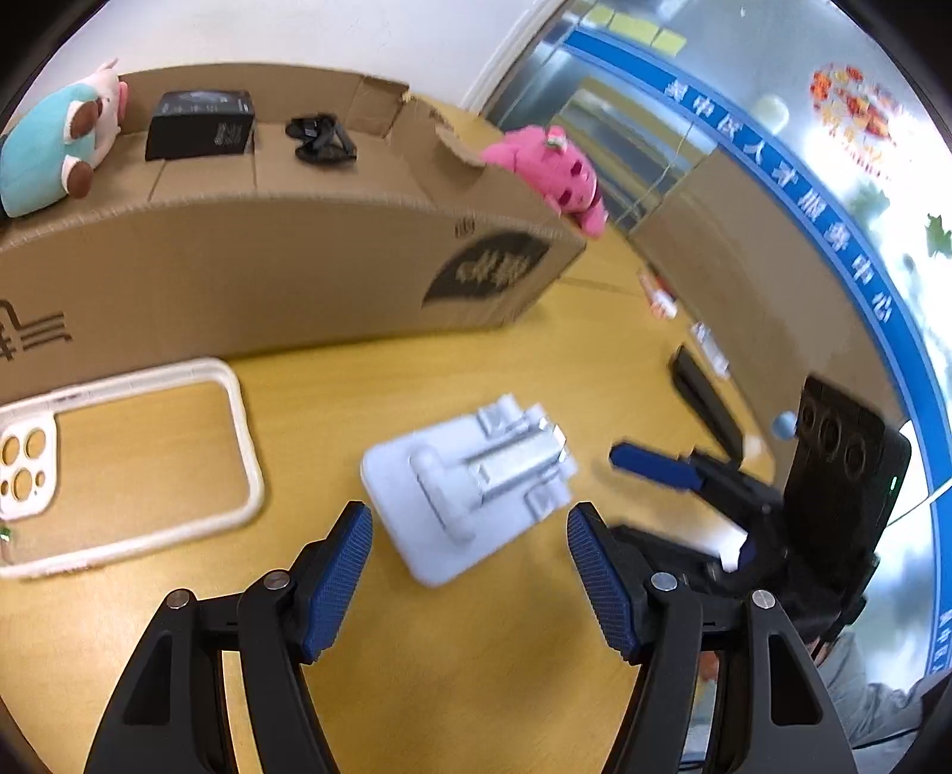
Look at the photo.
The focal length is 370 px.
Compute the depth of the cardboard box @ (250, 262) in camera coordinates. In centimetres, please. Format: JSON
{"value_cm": 10.6}
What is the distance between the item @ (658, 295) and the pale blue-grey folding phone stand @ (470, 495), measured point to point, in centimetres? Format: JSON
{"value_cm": 51.7}
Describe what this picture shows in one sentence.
Black gripper fingers with blue pads reach over a yellowish wooden table holding a pale folding stand, a white-framed phone case and an open box with a few items in it, while another similar gripper is visible at the right.
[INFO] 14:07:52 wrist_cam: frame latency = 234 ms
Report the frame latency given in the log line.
234 ms
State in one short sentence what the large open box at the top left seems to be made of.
It seems to be made of brown corrugated cardboard.
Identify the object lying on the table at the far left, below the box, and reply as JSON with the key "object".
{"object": "phone case with a white frame"}
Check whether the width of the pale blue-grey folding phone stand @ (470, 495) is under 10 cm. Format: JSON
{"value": true}
